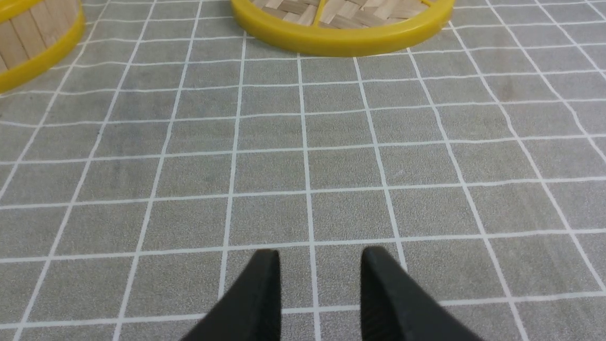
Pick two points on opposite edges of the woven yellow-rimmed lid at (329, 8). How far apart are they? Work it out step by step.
Physical span ≈ 20.3 cm
Edge pixels: (233, 8), (451, 8)
Span in pixels = 451 - 233 = 218 px
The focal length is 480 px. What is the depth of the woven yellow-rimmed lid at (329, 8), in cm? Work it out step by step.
Depth = focal length * physical span / span in pixels = 480 * 20.3 / 218 = 44.7 cm
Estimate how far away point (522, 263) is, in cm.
25.7
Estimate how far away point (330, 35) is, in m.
0.410
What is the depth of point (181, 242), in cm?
27.3
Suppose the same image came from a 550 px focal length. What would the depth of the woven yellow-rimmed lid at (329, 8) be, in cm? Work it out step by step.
Depth = focal length * physical span / span in pixels = 550 * 20.3 / 218 = 51.2 cm
